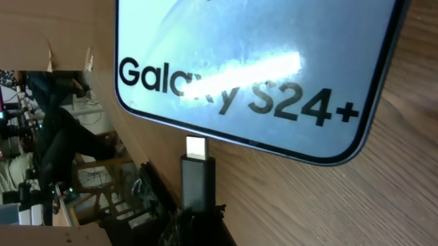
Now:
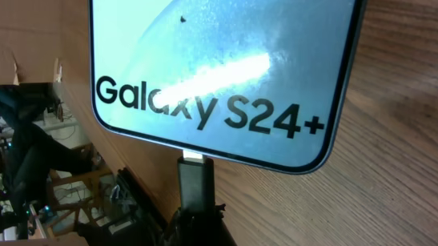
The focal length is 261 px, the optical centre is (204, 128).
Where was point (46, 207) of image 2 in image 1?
[70, 189]
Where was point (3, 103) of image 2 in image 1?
[37, 86]
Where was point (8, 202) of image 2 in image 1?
[36, 181]
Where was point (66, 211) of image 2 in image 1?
[88, 194]
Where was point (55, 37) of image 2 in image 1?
[89, 26]
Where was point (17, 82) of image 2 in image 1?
[50, 69]
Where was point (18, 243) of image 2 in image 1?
[43, 230]
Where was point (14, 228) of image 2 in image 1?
[40, 206]
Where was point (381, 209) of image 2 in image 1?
[433, 244]
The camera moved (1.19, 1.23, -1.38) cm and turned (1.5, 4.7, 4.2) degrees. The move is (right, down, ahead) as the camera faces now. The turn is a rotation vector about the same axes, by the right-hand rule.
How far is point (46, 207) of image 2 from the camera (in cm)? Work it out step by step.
Match in image 1: (70, 189)
Lens distortion: small
With the camera's turn undone = (70, 189) rotated by (-1.5, -4.7, -4.2) degrees = (46, 210)
Disparity in y = 210 − 207 = 3 px, too small to triangulate
Depth ≈ 157.4 cm
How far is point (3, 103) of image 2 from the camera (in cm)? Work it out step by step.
Match in image 1: (37, 86)
Lens distortion: small
With the camera's turn undone = (37, 86) rotated by (-1.5, -4.7, -4.2) degrees = (3, 105)
Disparity in y = 105 − 103 = 2 px, too small to triangulate
Depth ≈ 230.3 cm
